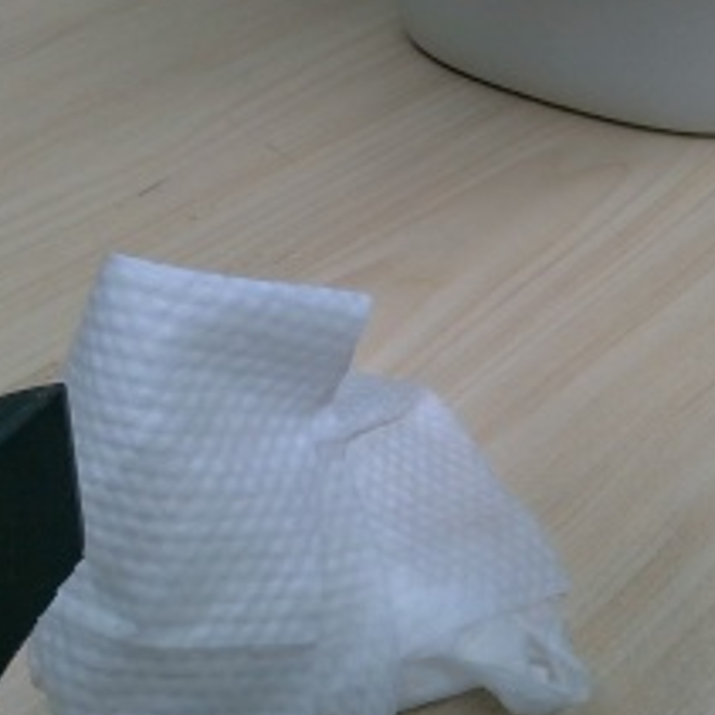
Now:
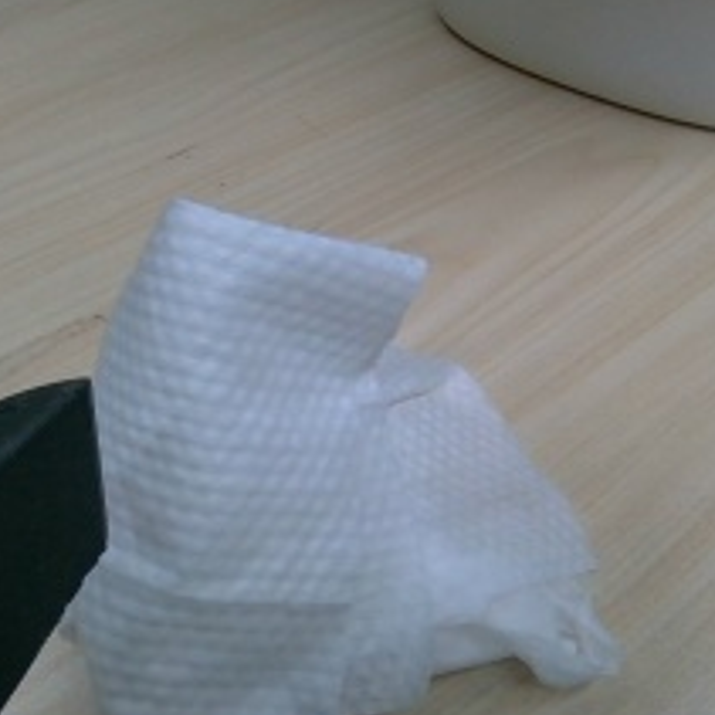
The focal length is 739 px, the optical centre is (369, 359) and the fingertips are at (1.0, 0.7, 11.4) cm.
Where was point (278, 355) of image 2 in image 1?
[226, 401]
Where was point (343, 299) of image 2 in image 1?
[289, 341]
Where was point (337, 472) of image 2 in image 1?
[294, 512]
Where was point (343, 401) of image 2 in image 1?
[298, 440]
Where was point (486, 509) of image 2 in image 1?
[454, 537]
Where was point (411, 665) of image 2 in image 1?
[378, 702]
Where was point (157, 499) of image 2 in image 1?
[112, 550]
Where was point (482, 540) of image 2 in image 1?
[450, 569]
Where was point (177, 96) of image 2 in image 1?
[149, 130]
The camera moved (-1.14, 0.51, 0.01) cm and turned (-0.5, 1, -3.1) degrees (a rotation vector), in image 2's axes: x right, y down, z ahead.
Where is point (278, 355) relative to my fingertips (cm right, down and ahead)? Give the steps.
In image 1: (226, 401)
Lens distortion: small
With the camera's turn undone = (226, 401) rotated by (0.5, -1, 3.1) degrees = (211, 387)
Parallax in x = 211 − 278 = -67 px
Pixels from centre = 211 − 369 = -158 px
Depth = (focal length × move right − pixels from centre × move ahead) ÷ parallax = (739 × (-1.14) − (-158) × 0.01) ÷ (-67) = (-842.46 − (-1.58)) ÷ (-67) = -840.88 ÷ (-67) = 12.6 cm
Right of the camera = (x − centre x) × depth ÷ focal length = (278 − 369) × 12.6 ÷ 739 = -1.6 cm
Down from the camera = (y − centre y) × depth ÷ focal length = (355 − 359) × 12.6 ÷ 739 = -0.1 cm
From the fingertips = (right, down, depth) − fingertips = (-1.6, -0.1, 12.6) − (1.0, 0.7, 11.4) = (-2.6, -0.8, 1.2) cm
Between the fingers? maybe
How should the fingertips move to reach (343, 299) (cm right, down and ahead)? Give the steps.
In image 1: (289, 341)
Lens distortion: small
With the camera's turn undone = (289, 341) rotated by (0.5, -1, 3.1) degrees = (277, 330)
Parallax in x = 277 − 343 = -66 px
Pixels from centre = 277 − 369 = -92 px
Depth = (focal length × move right − pixels from centre × move ahead) ÷ parallax = (739 × (-1.14) − (-92) × 0.01) ÷ (-66) = (-842.46 − (-0.92)) ÷ (-66) = -841.54 ÷ (-66) = 12.8 cm
Right of the camera = (x − centre x) × depth ÷ focal length = (343 − 369) × 12.8 ÷ 739 = -0.5 cm
Down from the camera = (y − centre y) × depth ÷ focal length = (299 − 359) × 12.8 ÷ 739 = -1.0 cm
From the fingertips = (right, down, depth) − fingertips = (-0.5, -1.0, 12.8) − (1.0, 0.7, 11.4) = (-1.5, -1.7, 1.4) cm
Between the fingers? no
